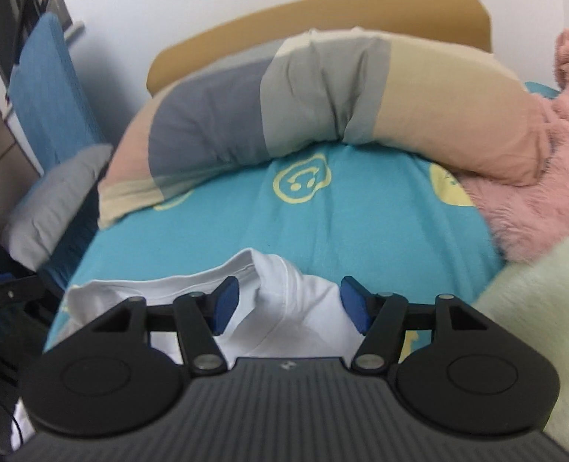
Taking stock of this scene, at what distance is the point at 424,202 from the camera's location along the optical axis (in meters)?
0.23

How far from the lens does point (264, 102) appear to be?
0.940 ft

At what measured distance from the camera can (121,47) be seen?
61.1 centimetres

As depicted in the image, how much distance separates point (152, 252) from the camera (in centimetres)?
29.2

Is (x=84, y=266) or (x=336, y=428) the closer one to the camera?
(x=336, y=428)

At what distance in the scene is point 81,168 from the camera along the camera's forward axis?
0.57m

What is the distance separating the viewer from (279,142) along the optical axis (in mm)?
303

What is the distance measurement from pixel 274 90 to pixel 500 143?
255 mm

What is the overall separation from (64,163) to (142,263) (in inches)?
28.48

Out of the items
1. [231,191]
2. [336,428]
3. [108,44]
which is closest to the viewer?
[336,428]

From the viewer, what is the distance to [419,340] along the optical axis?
0.15 m

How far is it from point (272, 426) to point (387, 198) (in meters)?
0.24

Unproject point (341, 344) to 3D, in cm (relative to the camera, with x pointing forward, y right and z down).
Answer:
(14.0, 3.0, 6.2)

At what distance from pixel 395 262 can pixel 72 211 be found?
67.9 centimetres

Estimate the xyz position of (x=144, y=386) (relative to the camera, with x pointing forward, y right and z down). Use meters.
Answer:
(0.046, -0.029, 0.033)

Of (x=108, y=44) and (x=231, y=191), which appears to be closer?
(x=231, y=191)

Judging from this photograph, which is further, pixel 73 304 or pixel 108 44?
pixel 108 44

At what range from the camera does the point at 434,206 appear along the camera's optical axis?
0.717 feet

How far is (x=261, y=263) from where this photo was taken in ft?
0.54

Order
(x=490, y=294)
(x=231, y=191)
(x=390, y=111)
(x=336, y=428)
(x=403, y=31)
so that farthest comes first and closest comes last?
(x=403, y=31) → (x=231, y=191) → (x=390, y=111) → (x=490, y=294) → (x=336, y=428)

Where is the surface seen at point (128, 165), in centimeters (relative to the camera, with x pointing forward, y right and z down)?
(34.0, -22.1, -9.0)

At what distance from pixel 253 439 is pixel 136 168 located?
14.77 inches

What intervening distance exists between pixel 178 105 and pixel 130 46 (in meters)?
0.59
